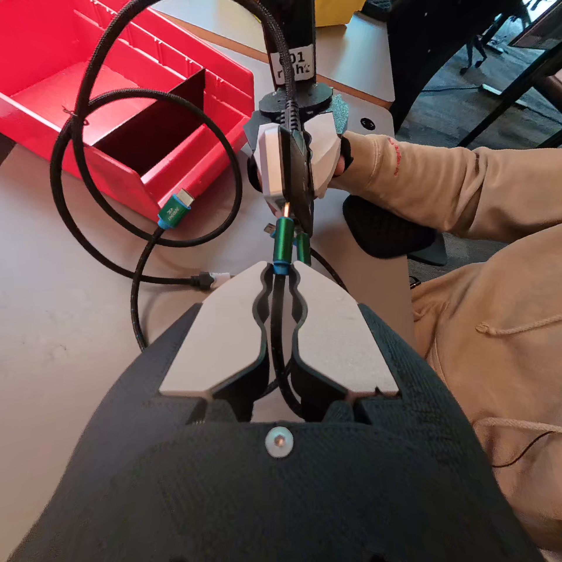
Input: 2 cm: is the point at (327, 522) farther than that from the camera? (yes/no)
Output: Yes
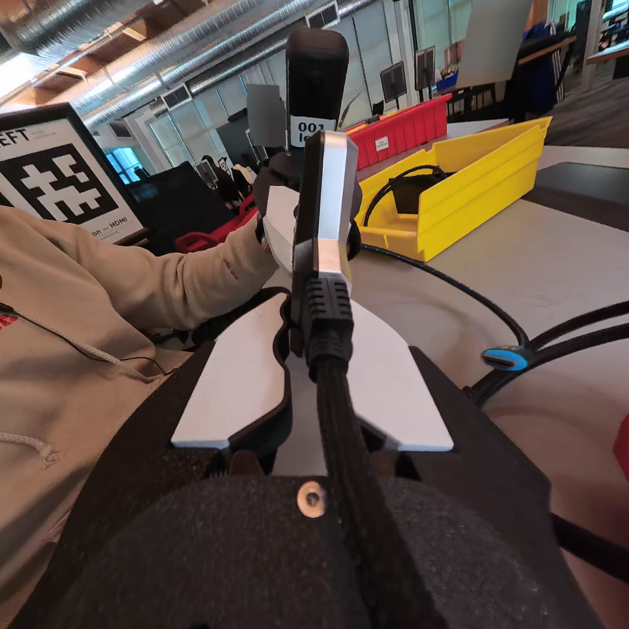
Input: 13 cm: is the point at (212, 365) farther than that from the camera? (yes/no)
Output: No
